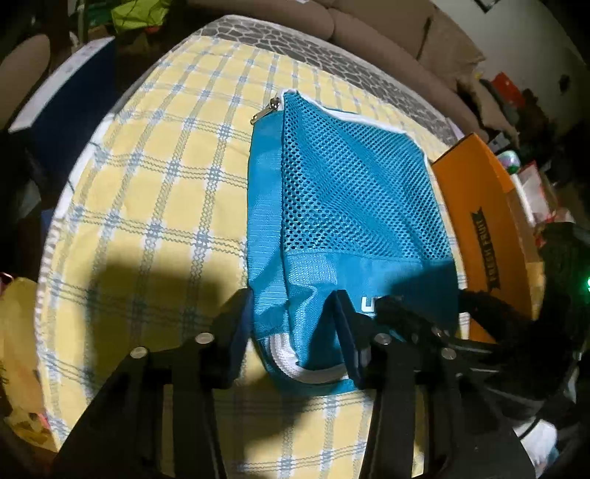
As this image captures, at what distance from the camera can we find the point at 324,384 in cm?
10.1

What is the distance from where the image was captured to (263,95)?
0.617ft

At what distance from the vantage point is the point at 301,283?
0.12m

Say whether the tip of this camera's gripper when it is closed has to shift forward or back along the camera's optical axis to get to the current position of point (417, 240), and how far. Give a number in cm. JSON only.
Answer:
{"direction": "forward", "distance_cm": 3.5}

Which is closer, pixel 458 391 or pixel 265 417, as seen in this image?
pixel 458 391

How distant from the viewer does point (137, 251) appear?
103 mm

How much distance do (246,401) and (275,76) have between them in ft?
0.96

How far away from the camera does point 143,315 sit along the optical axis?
3.71 inches

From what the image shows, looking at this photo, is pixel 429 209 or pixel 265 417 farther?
pixel 429 209

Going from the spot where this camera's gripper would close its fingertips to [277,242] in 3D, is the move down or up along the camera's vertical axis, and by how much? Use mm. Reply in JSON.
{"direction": "up", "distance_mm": 32}

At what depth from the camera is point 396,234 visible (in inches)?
6.34

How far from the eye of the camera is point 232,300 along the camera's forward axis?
10.4 cm

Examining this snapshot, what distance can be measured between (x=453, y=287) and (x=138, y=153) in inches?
10.49

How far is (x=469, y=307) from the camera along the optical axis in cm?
14.4

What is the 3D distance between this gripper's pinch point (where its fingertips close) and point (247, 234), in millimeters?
45

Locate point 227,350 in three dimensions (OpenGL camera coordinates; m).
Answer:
(-0.023, -0.040, -0.071)

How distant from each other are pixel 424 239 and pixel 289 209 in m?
0.12

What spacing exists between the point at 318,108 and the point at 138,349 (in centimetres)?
20.7

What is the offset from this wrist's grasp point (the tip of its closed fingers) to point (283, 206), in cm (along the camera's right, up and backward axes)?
(-0.5, 5.4, -0.6)

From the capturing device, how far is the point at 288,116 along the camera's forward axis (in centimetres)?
15.5

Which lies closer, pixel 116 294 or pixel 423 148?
pixel 116 294

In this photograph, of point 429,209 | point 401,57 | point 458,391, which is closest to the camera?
point 458,391

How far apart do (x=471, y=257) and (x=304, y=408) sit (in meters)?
0.23

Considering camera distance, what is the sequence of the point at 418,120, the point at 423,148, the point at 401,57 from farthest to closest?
the point at 401,57 > the point at 418,120 > the point at 423,148

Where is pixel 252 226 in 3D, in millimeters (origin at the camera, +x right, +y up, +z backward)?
(-24, 7, -134)

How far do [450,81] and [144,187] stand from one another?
5.910 feet

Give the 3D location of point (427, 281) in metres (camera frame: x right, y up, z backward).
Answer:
(0.108, -0.035, -0.159)
